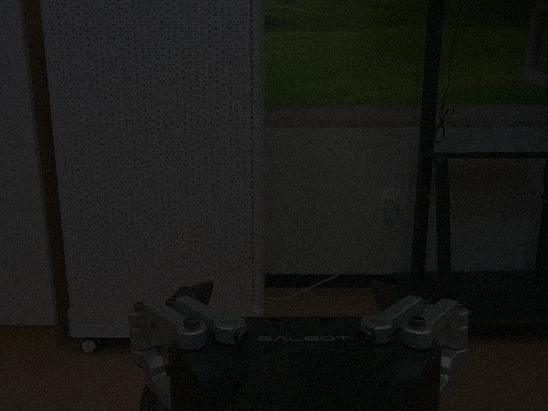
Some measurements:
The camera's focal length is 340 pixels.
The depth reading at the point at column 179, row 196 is ninety centimetres.
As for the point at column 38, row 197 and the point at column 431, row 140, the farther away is the point at column 431, row 140.
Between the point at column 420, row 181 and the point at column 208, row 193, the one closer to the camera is the point at column 208, row 193.
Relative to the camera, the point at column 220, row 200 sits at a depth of ninety centimetres.
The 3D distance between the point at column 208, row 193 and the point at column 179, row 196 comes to eight centimetres.
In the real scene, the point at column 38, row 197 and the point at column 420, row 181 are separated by one hundred twenty-five centimetres, point to point.
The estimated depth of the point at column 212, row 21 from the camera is eighty-three centimetres.
